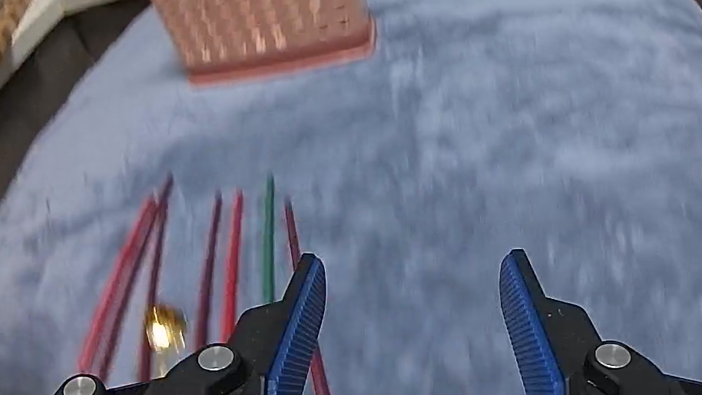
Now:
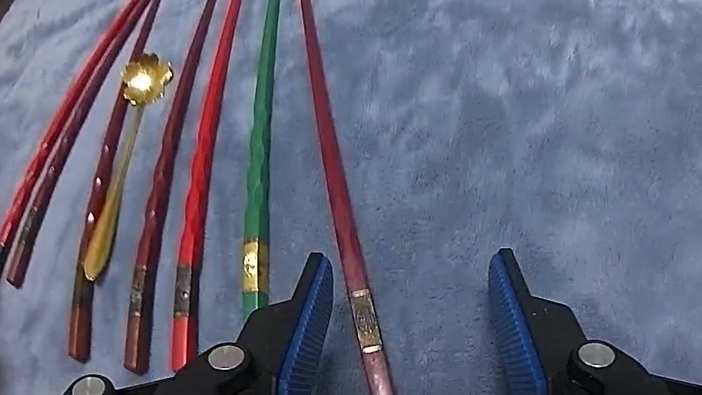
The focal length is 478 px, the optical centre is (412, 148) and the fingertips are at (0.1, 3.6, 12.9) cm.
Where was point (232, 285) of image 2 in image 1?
out of view
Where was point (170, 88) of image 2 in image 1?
[187, 338]
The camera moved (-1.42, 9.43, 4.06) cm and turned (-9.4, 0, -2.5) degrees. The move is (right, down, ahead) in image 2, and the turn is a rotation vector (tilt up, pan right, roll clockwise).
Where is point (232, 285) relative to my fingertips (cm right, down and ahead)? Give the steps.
In image 1: out of view, so can't triangulate
Depth ≈ 15.3 cm
Right of the camera ≈ -6.3 cm
Down from the camera ≈ 4.8 cm
From the fingertips = (right, down, depth) - fingertips = (-6.3, 4.8, 15.3) - (0.1, 3.6, 12.9) = (-6.4, 1.2, 2.4) cm
Between the fingers? no
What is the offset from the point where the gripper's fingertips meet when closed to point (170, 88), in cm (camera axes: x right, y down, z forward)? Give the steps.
In image 1: (187, 338)
Lens distortion: too large to triangulate
Depth ≈ 21.5 cm
Right of the camera ≈ -12.1 cm
Down from the camera ≈ -3.0 cm
From the fingertips = (right, down, depth) - fingertips = (-12.1, -3.0, 21.5) - (0.1, 3.6, 12.9) = (-12.2, -6.6, 8.6) cm
Between the fingers? no
